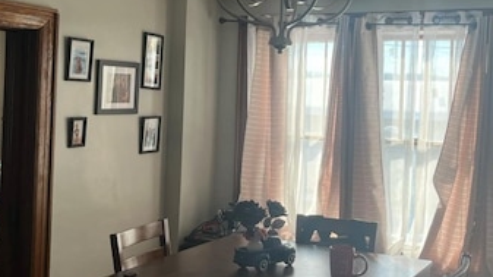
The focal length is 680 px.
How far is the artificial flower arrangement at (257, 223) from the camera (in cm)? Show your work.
Edges: (229, 219), (286, 219)
Real size ≈ 23.1 cm
Apparent size = 286 - 229 = 57 px
Distance from the camera = focal length * real size / apparent size = 680 * 23.1 / 57 = 275.6 cm
